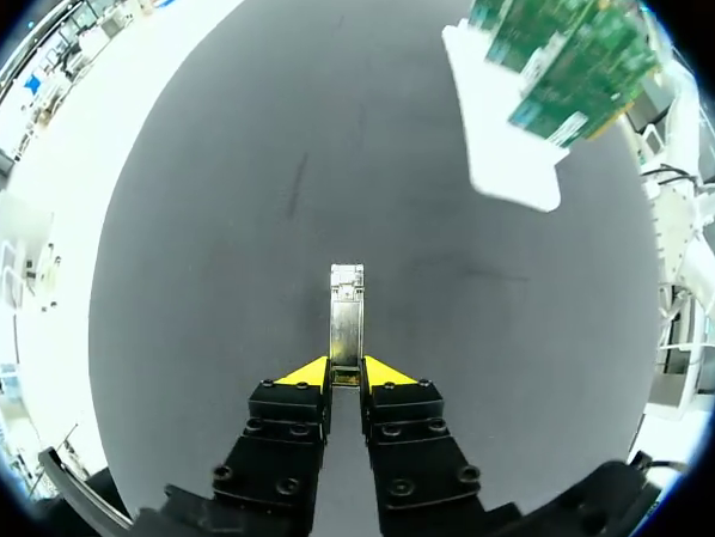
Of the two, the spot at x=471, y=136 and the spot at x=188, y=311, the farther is the spot at x=471, y=136.
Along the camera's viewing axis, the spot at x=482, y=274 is 142 mm out.
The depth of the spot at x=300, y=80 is 159 mm.
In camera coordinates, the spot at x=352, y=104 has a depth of 156 mm.
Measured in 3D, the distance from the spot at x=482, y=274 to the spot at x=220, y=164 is 188 mm.
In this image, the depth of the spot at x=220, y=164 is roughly 146 mm.
